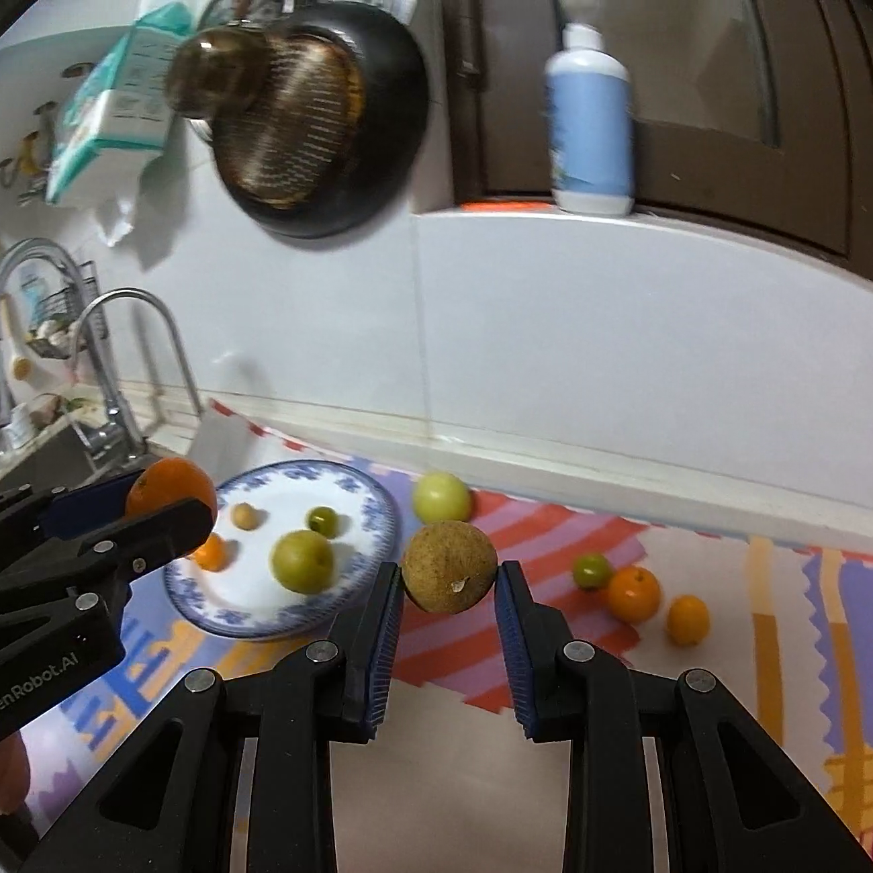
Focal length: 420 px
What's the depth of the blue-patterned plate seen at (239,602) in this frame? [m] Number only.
0.282

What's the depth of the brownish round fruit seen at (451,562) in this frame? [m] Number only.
0.110

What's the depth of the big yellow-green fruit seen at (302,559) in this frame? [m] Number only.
0.272

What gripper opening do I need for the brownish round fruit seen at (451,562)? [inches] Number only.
1.1

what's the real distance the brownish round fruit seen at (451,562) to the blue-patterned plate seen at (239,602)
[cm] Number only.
25.2

